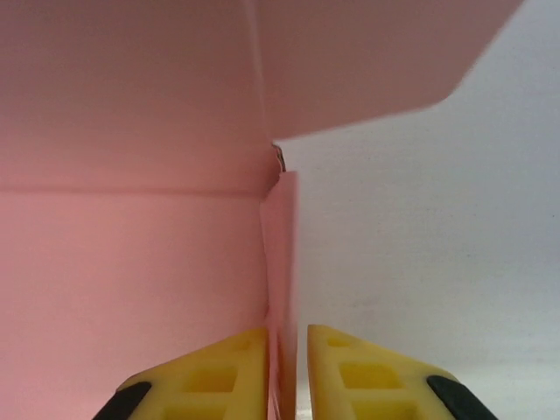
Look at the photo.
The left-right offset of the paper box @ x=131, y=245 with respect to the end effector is 5.1 cm left.
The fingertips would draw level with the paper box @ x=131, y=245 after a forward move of 2.8 cm.
